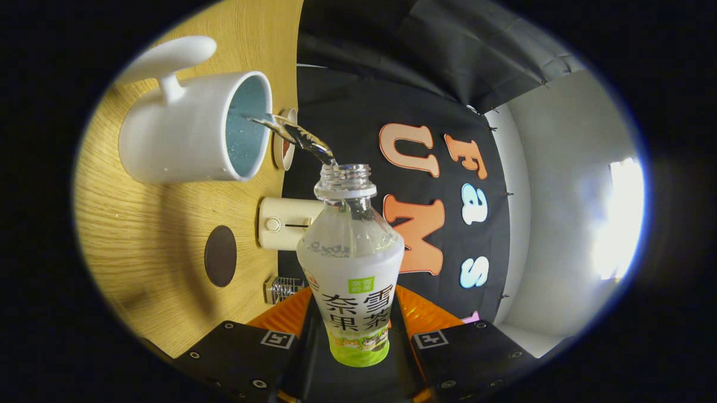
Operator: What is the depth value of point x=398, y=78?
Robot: Depth: 36.7 in.
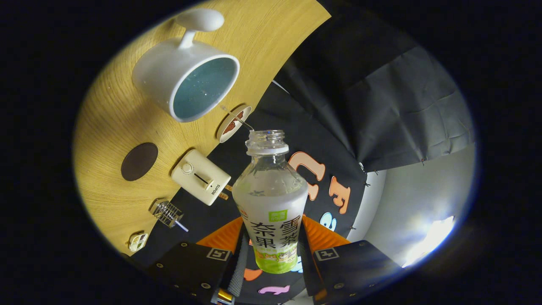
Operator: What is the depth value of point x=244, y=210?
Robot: Depth: 3.6 in.
